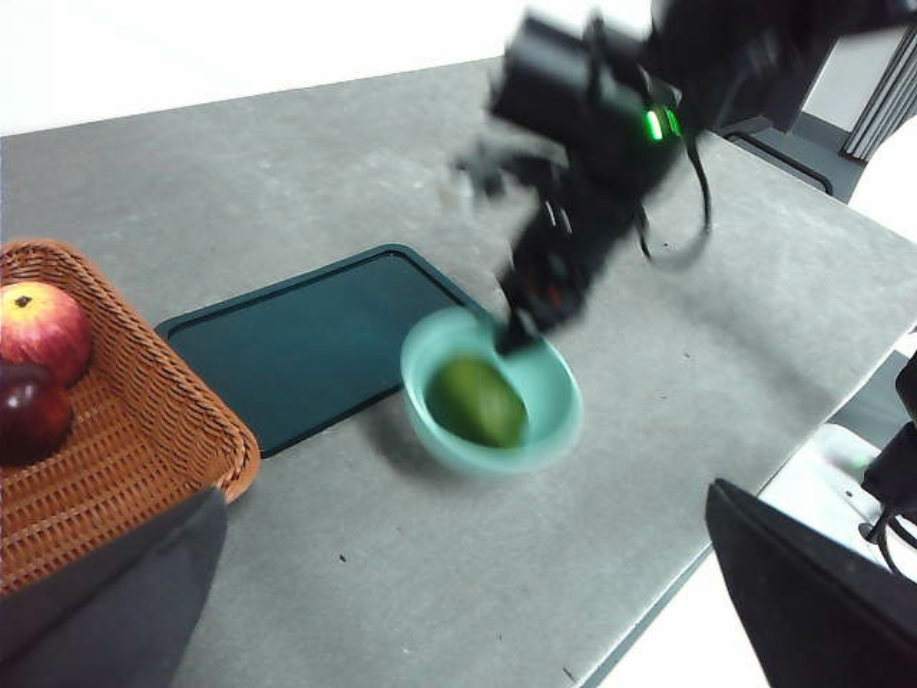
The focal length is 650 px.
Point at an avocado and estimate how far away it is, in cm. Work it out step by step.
Position in the image: (477, 403)
Edge pixels: (433, 375), (524, 429)
Apparent span = sqrt((524 - 433)^2 + (429 - 375)^2) = 106 px
True span ≈ 7.6 cm
Distance = focal length * true span / apparent span = 650 * 7.6 / 106 = 46.6 cm
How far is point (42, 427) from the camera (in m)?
0.41
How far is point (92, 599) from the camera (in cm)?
8.5
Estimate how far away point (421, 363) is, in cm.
47.0
